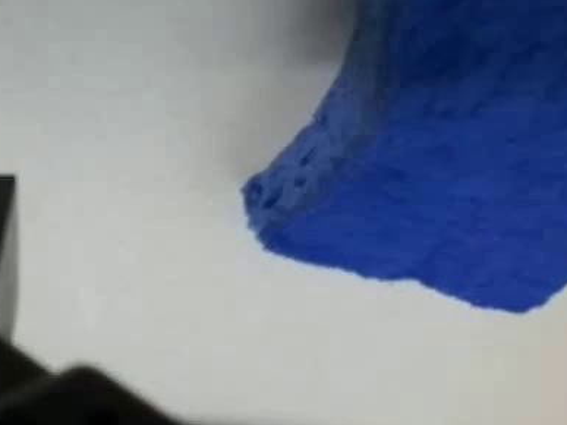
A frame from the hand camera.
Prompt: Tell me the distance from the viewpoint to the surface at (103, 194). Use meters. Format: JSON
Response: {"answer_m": 0.22}

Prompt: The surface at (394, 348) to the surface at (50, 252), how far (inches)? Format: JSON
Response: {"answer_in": 4}

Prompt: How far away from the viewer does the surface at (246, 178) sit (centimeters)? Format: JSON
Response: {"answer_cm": 23}

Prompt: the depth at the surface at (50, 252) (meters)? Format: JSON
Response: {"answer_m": 0.23}

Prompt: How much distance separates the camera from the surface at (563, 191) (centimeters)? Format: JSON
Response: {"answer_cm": 22}

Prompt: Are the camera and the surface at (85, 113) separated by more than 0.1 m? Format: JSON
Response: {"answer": true}

